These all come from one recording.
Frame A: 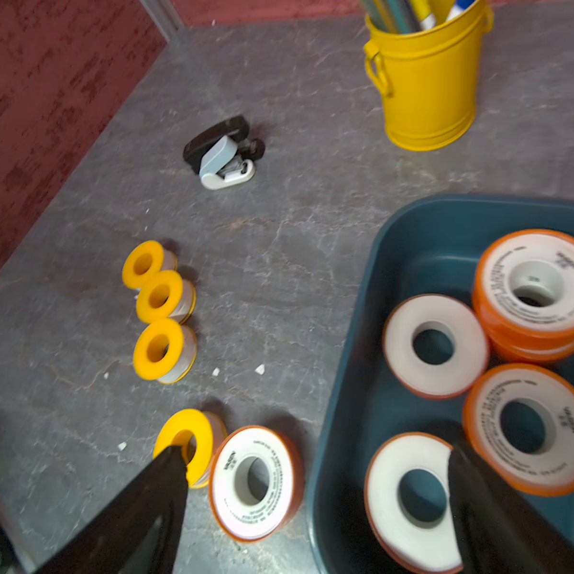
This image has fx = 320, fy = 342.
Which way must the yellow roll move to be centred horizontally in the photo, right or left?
right
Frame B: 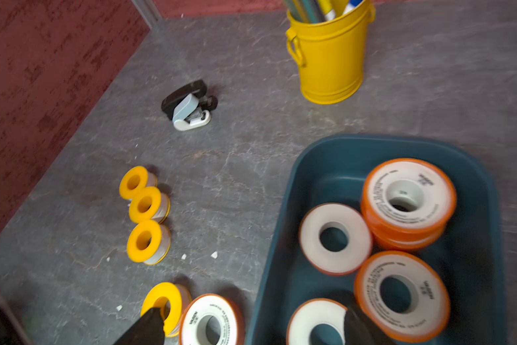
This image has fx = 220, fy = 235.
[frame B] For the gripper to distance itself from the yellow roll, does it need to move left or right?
right
